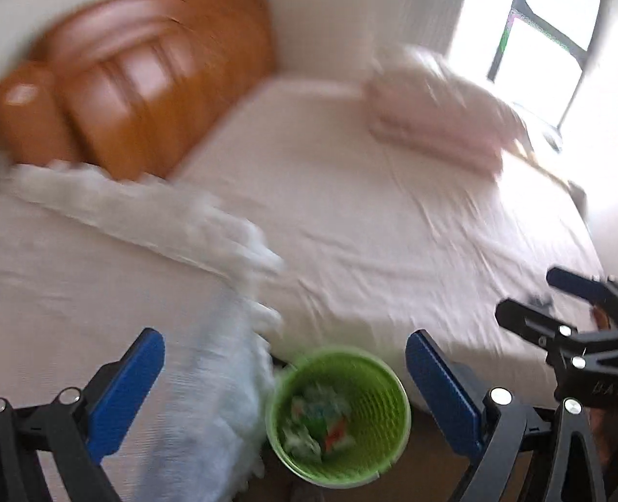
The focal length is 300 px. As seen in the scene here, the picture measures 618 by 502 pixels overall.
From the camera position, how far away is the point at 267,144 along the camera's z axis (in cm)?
100.2

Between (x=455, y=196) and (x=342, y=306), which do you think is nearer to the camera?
(x=342, y=306)

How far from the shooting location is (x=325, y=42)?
1.383m

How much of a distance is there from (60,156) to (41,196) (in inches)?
7.33

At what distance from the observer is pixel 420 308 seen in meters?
0.671

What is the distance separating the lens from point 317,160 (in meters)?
0.983

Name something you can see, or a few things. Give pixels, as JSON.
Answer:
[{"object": "green mesh bin", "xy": [339, 418]}, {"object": "lace-covered stand", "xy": [62, 307]}]

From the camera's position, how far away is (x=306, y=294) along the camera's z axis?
0.656 meters

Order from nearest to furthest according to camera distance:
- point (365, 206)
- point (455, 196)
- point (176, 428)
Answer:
1. point (176, 428)
2. point (365, 206)
3. point (455, 196)

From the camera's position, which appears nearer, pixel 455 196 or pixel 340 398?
pixel 340 398

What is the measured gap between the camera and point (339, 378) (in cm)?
64.6

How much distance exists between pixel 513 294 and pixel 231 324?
32.86 inches

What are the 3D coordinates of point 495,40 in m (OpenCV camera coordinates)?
(1.457, -1.574, 1.497)

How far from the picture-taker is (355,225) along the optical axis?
816mm

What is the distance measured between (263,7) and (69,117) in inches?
50.51

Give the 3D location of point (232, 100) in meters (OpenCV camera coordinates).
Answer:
(-0.303, -0.621, 1.094)

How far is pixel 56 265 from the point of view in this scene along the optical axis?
264mm

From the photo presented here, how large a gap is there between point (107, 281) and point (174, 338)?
10.7cm
